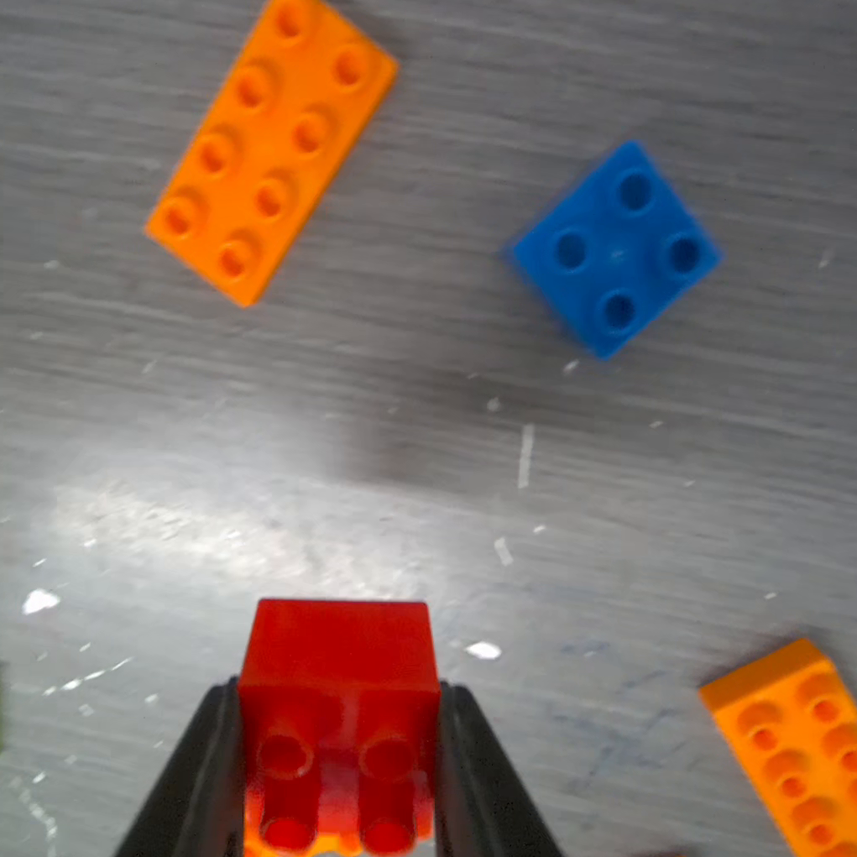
Query: tool tip to the red lego brick @ (337, 650), distance please
Use a full sentence.
Result: The straight-line distance between the gripper tips and the red lego brick @ (337, 650) is 1.2 cm.
